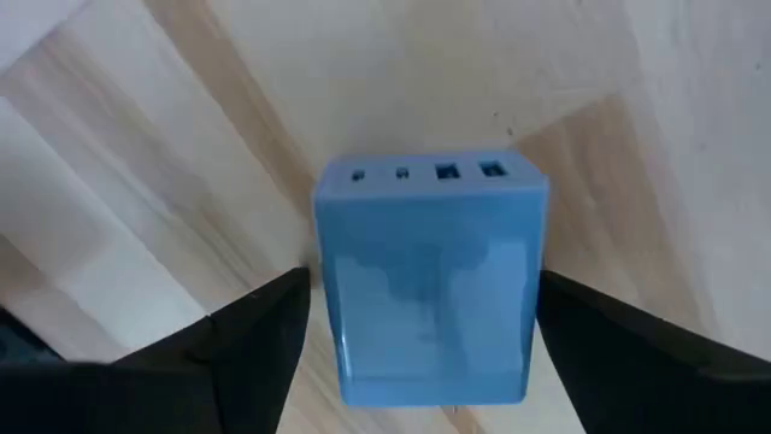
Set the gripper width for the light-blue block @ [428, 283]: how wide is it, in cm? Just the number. 4.3
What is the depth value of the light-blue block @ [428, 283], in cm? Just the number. 7.8
